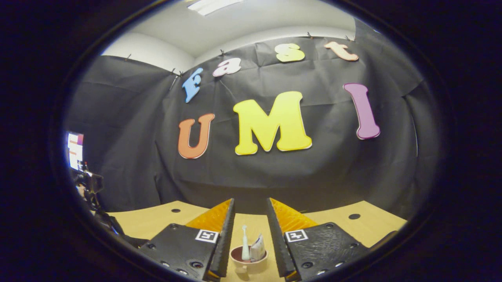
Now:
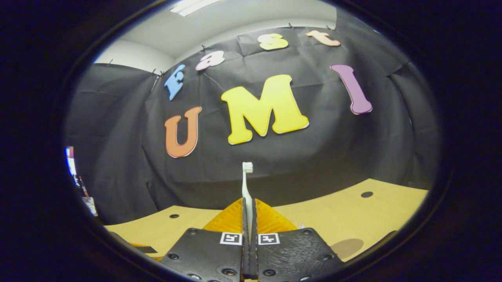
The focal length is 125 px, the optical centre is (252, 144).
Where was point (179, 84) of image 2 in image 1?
[196, 87]
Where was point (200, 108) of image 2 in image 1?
[213, 115]
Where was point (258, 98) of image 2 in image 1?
[267, 113]
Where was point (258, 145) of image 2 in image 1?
[262, 158]
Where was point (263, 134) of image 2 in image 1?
[267, 149]
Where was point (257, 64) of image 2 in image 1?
[271, 76]
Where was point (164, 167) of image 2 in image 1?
[173, 164]
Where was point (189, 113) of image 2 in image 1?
[203, 119]
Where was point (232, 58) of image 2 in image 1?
[248, 68]
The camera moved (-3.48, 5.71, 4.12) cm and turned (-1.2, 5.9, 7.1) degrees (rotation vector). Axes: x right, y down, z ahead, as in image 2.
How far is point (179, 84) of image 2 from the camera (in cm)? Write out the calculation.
In image 1: (196, 87)
Lens distortion: too large to triangulate
Depth ≈ 73.7 cm
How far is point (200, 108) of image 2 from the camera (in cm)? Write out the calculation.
In image 1: (213, 115)
Lens distortion: too large to triangulate
Depth ≈ 63.8 cm
